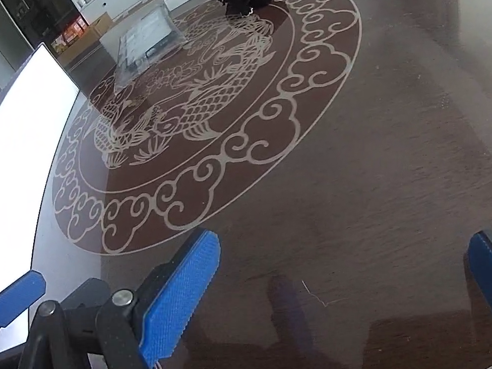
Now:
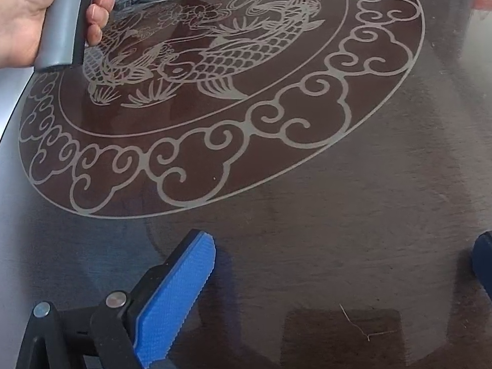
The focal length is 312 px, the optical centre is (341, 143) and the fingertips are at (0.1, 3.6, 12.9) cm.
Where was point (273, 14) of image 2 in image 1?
[235, 58]
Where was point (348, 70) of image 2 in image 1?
[296, 89]
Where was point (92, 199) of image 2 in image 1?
[119, 241]
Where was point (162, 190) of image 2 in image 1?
[168, 221]
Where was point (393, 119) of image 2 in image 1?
[335, 121]
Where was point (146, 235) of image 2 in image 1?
[161, 257]
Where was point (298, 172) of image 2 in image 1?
[263, 183]
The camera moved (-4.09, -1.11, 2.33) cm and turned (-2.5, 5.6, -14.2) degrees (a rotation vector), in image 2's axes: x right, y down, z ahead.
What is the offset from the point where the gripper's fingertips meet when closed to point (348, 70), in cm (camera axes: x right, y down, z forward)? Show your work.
Match in image 1: (296, 89)
Lens distortion: small
With the camera's turn undone = (296, 89) rotated by (2.5, -5.6, 14.2) degrees = (281, 60)
Shift in x = 281 - 348 = -67 px
Pixels from centre = 281 - 341 = -60 px
Depth = (focal length * move right - pixels from centre * move ahead) / shift = (312 * (-4.09) - (-60) * 2.33) / (-67) = (-1276.08 - (-139.8)) / (-67) = -1136.28 / (-67) = 17.0 cm
Right of the camera = (x - centre x) * depth / focal length = (348 - 341) * 17.0 / 312 = 0.4 cm
Down from the camera = (y - centre y) * depth / focal length = (70 - 143) * 17.0 / 312 = -4.0 cm
From the fingertips = (right, down, depth) - fingertips = (0.4, -4.0, 17.0) - (0.1, 3.6, 12.9) = (0.3, -7.6, 4.1) cm
Between the fingers? no
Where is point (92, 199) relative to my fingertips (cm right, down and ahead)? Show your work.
Match in image 1: (119, 241)
Lens distortion: too large to triangulate
Depth by eye: about 12.0 cm
Right of the camera: about -12.8 cm
Down from the camera: about 2.9 cm
From the fingertips = (right, down, depth) - fingertips = (-12.8, 2.9, 12.0) - (0.1, 3.6, 12.9) = (-12.9, -0.7, -0.9) cm
Between the fingers? no
